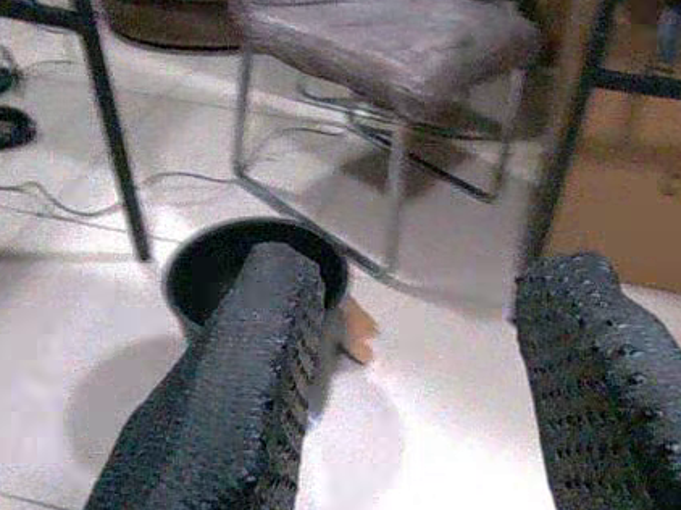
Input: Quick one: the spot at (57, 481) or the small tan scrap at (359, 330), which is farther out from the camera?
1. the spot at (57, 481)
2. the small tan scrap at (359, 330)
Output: 2. the small tan scrap at (359, 330)
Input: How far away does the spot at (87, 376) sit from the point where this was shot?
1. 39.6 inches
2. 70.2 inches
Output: 1. 39.6 inches
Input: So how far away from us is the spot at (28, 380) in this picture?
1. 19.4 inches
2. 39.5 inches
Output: 2. 39.5 inches
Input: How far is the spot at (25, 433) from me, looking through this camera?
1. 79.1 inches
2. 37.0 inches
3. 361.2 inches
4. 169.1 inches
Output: 2. 37.0 inches
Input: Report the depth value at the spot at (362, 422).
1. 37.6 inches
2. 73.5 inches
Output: 1. 37.6 inches
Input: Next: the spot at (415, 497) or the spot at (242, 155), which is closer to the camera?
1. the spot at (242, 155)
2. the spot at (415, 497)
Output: 2. the spot at (415, 497)
